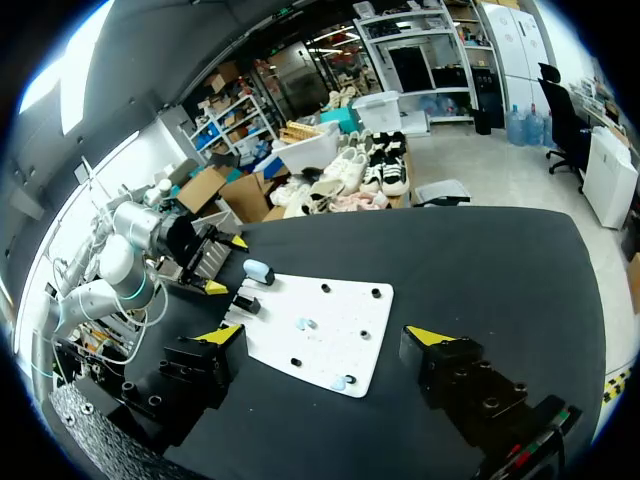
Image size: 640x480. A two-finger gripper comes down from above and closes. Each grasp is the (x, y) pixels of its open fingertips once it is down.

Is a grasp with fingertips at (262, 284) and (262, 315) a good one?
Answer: No

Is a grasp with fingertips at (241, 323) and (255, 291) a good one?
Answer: Yes

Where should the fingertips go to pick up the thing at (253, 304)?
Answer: [[243, 322], [257, 293]]

